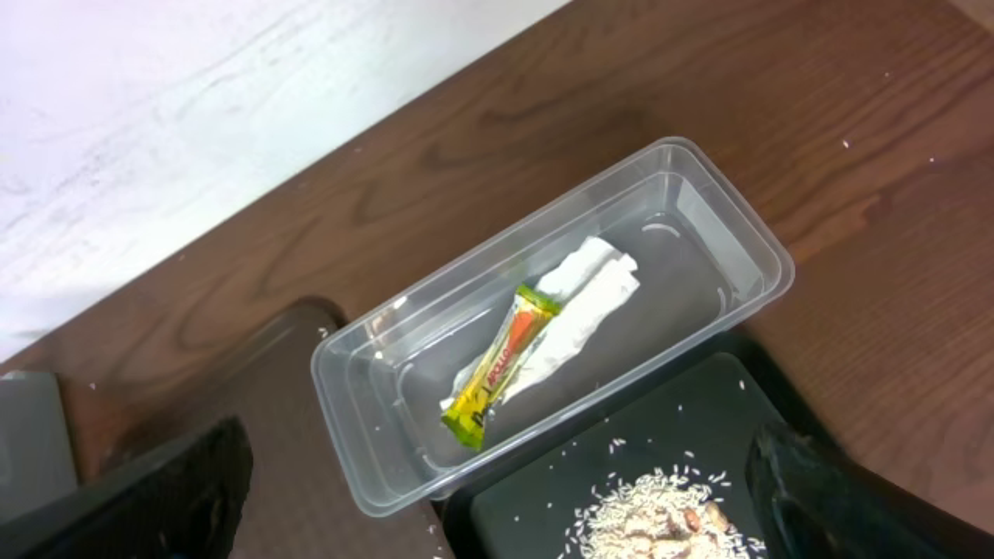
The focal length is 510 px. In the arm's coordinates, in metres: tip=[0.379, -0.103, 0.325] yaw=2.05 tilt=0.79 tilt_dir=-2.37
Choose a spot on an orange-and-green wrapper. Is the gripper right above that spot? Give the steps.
Orange-and-green wrapper: pixel (533, 311)
Going straight down, the gripper lands at: (608, 449)
Gap right in the picture ~ -0.055 m
Gap up in the picture ~ 0.110 m
Picture right, in the arm's axes = (cos(yaw), sin(yaw)) = (cos(2.05), sin(2.05)) = (-0.461, 0.887)
Picture up, in the arm's axes = (-sin(yaw), cos(yaw)) = (-0.887, -0.461)
Move = gap right * picture right + gap up * picture up = -0.055 * (-0.461, 0.887) + 0.110 * (-0.887, -0.461) = (-0.072, -0.099) m
Target = tip + move = (0.379, -0.103) + (-0.072, -0.099) = (0.307, -0.202) m
Distance to move = sqrt((-0.072)**2 + (-0.099)**2) = 0.122 m
Lined up (within 0.02 m)? 0.122 >= 0.02, so no
